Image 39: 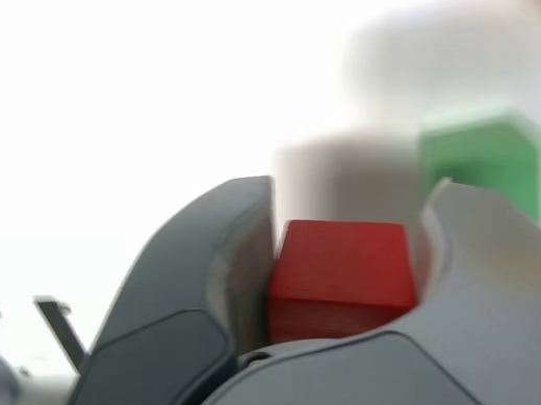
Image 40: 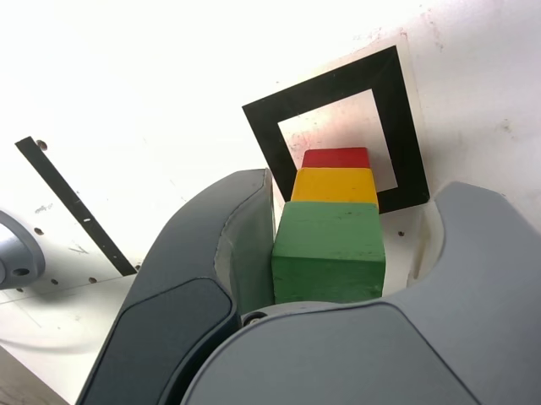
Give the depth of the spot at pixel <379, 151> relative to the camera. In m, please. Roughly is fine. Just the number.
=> 0.21
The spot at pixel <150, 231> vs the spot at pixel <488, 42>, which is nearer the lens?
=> spot at pixel <488, 42>
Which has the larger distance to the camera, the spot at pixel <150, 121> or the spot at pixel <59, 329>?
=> spot at pixel <59, 329>
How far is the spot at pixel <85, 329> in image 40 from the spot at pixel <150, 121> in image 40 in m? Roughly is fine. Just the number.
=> 0.30
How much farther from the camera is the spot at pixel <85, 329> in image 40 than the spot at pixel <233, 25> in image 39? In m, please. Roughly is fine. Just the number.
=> 0.21
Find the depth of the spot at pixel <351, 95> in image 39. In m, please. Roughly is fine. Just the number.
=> 0.19
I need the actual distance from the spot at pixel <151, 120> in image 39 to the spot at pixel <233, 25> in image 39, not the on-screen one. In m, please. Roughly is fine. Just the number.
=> 0.06
